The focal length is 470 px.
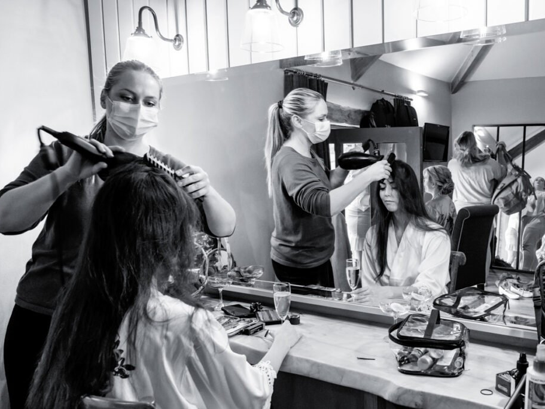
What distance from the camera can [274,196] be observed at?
2.08 m

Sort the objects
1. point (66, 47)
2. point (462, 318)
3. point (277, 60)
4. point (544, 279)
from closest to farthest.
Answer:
1. point (544, 279)
2. point (462, 318)
3. point (277, 60)
4. point (66, 47)

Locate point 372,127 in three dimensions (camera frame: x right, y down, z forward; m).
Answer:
(0.38, -0.29, 1.81)

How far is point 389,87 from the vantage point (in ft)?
5.78

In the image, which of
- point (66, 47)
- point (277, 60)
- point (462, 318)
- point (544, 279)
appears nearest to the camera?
point (544, 279)

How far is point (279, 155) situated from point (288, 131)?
0.11 metres

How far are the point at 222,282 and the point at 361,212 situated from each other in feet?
2.30

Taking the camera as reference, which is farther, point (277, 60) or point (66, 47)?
point (66, 47)

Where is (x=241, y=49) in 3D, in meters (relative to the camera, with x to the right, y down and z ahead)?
(-0.15, -0.72, 2.21)

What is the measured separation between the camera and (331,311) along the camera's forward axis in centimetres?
198

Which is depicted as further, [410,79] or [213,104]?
[213,104]

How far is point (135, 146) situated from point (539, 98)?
1.45 meters

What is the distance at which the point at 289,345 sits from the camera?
158 centimetres

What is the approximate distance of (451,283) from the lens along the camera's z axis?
5.62 feet

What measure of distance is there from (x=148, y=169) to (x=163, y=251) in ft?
0.67

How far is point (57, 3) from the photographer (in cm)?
250

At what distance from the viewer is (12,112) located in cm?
233

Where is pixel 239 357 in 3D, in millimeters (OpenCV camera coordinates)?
(-82, 381, 1176)

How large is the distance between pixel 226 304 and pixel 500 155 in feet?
4.25

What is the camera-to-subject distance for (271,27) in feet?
6.35

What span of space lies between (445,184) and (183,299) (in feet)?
3.39

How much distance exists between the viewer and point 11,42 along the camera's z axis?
230 cm

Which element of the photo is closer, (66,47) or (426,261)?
(426,261)
